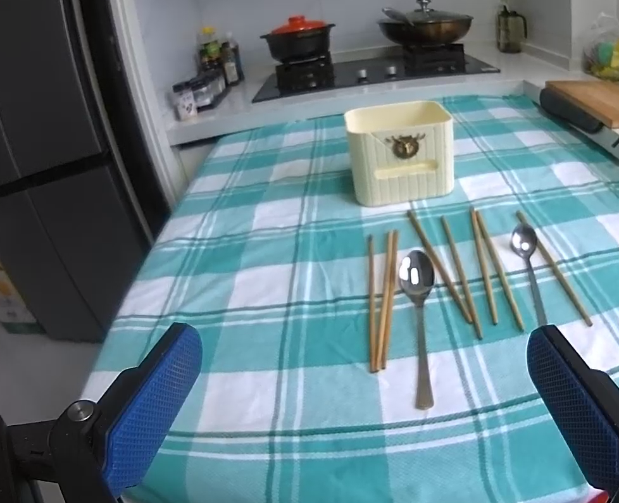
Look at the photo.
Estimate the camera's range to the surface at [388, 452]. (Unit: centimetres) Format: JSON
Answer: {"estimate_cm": 28.7}
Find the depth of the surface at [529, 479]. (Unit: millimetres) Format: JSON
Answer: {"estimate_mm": 232}
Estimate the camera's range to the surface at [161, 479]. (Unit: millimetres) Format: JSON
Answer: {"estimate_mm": 295}
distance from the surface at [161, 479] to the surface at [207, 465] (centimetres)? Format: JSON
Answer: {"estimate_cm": 5.0}
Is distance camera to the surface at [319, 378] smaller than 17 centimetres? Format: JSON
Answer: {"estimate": false}
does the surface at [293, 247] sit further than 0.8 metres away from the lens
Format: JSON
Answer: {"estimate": false}
